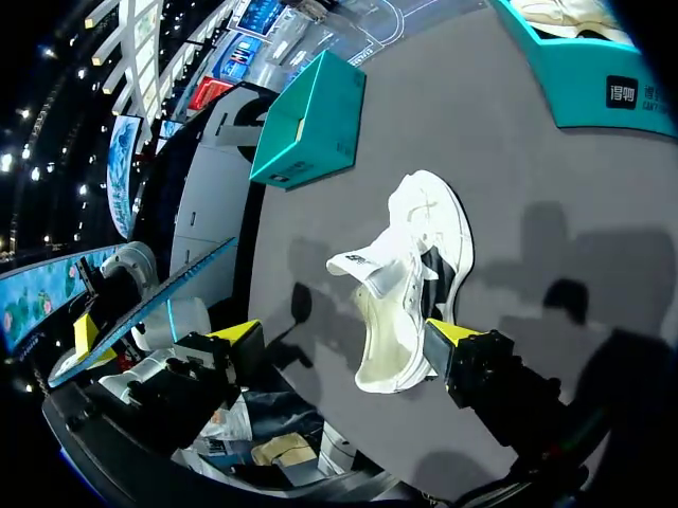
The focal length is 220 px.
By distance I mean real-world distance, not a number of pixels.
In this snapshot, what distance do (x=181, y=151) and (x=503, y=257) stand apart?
2.902 metres

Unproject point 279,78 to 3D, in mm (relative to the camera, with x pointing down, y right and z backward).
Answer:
(-4293, -1690, -4520)

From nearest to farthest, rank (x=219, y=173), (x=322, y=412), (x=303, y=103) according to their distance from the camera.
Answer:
(x=322, y=412), (x=303, y=103), (x=219, y=173)

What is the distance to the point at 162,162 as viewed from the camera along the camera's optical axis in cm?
181.9

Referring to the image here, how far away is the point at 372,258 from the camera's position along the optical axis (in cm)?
20.3

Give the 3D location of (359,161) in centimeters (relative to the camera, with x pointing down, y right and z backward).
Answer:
(-17.7, 3.3, -46.2)

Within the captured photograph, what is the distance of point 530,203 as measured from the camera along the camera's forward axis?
0.198 m

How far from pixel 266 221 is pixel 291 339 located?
493 mm

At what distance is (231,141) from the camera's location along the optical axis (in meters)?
0.747

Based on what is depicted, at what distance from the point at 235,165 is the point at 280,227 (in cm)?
209.6

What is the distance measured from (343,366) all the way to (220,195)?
8.058ft

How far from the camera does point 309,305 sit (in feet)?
1.762

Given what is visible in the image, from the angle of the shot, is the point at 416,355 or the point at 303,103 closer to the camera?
the point at 416,355

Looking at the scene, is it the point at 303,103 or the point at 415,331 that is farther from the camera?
the point at 303,103

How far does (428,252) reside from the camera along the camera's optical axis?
0.239 metres

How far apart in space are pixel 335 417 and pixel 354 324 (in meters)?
0.248

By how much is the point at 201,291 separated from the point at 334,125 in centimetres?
245.4

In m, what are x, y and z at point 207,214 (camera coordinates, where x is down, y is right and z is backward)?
(-0.329, -1.531, -2.169)

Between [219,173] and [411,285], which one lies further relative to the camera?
[219,173]

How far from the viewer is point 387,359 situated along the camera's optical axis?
234mm

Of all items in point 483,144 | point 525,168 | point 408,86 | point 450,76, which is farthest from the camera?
point 408,86

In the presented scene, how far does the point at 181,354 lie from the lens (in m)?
0.060

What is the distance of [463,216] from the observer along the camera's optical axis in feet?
0.848
